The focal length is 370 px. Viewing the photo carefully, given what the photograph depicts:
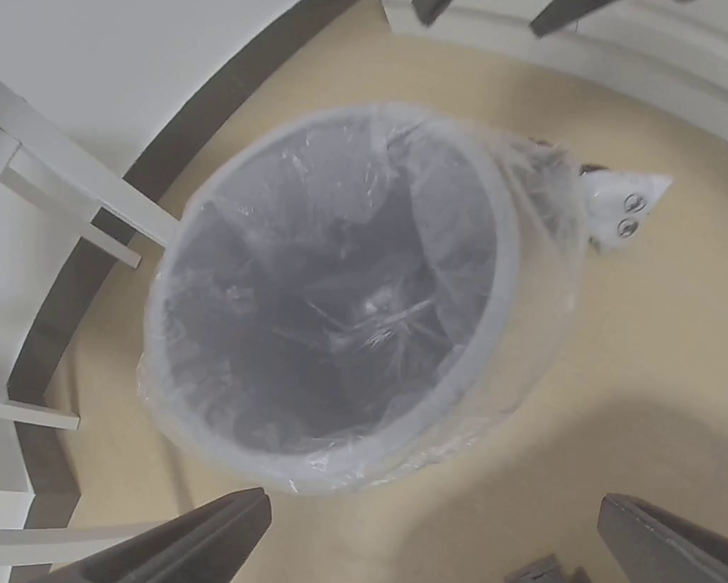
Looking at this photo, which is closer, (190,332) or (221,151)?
(190,332)

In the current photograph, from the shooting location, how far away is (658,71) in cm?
35.6

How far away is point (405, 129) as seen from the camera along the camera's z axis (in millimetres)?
214

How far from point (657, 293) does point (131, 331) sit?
31.89 inches

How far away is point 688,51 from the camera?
0.293m

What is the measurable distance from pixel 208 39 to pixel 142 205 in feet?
1.786

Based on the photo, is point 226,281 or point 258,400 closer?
point 258,400

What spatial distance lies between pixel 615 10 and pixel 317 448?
1.896 feet

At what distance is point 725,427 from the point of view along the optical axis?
242 mm

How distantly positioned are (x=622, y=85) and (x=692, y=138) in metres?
0.135

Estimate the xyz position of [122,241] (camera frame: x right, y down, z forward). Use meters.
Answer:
(-0.512, -0.111, 0.713)

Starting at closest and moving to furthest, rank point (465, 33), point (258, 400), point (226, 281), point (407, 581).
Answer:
point (258, 400) < point (226, 281) < point (407, 581) < point (465, 33)

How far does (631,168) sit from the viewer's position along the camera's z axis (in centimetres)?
39.0

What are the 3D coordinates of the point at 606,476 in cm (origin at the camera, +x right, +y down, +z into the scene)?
(23.4, 18.2, 27.9)

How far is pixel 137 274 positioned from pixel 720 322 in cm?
92.5

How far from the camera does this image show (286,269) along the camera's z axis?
0.305 m

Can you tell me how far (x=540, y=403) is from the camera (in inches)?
13.09

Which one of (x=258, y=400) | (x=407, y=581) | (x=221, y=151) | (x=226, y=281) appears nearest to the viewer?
(x=258, y=400)

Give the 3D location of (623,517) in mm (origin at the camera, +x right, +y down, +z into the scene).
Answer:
(57, 51, 59)

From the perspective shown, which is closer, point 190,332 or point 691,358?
point 190,332

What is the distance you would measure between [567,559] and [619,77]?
64.2cm

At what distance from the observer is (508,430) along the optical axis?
0.335 metres

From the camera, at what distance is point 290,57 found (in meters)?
0.783
